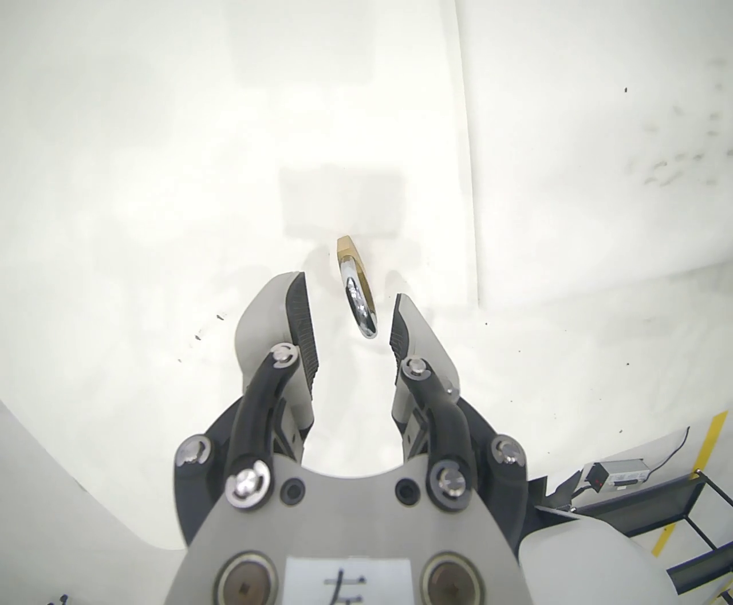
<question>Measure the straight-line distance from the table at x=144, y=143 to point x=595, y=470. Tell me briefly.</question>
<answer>180.3 cm or so.</answer>
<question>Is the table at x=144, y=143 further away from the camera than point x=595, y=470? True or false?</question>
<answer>false</answer>
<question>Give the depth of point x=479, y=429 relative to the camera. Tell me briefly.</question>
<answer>About 7.9 cm.</answer>
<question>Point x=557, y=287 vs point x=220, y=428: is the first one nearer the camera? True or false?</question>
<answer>false</answer>
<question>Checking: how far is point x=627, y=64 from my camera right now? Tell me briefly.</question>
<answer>Its depth is about 12.3 cm.</answer>
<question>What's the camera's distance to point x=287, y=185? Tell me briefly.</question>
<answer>14.8 cm or so.</answer>
